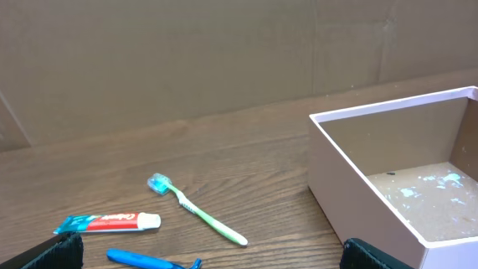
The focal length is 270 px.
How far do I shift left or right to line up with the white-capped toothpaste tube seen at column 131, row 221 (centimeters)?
Close to 9.9 centimeters to the left.
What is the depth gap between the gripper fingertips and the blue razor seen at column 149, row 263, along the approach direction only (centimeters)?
Something like 13.0 centimeters.
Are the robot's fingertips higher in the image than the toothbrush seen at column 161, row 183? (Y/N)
N.
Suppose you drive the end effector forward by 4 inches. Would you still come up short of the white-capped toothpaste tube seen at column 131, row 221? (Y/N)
Y.
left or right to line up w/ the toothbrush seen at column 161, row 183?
For the toothbrush seen at column 161, row 183, it's left.
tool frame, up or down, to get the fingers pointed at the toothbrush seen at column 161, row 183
Move down.
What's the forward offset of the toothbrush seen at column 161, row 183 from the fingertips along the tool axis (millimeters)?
271 millimeters in the pointing direction.
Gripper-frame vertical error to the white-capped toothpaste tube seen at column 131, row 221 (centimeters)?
The gripper should go 15.4 centimeters down.
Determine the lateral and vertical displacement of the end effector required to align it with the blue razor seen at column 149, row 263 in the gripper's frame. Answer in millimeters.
You'd move 63 millimeters to the left and 156 millimeters down.
